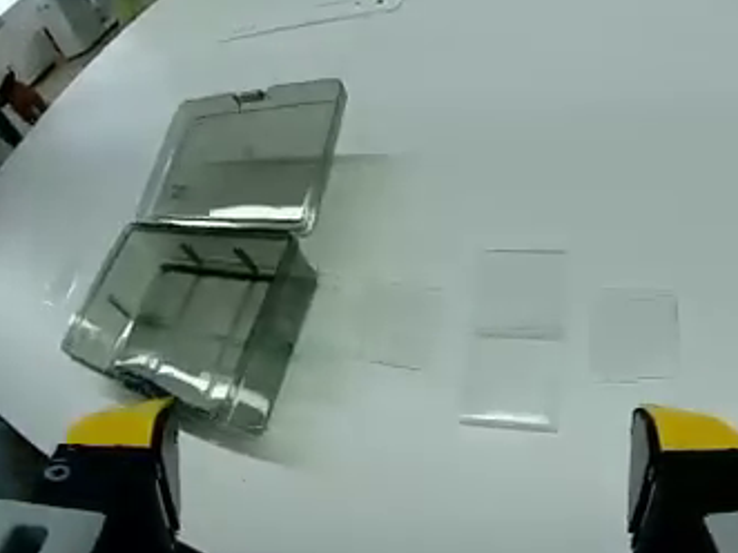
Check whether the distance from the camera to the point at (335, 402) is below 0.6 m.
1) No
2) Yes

2

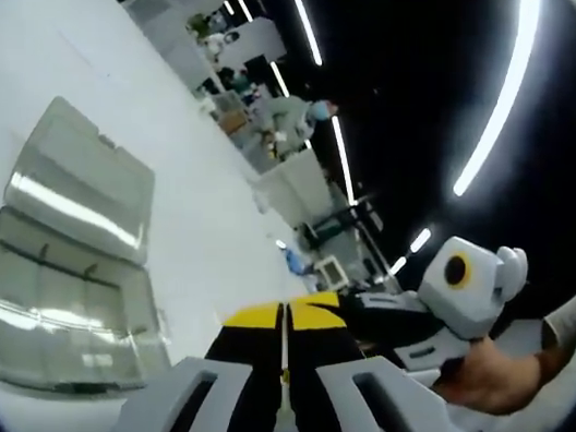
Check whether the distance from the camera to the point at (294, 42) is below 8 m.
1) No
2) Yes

2

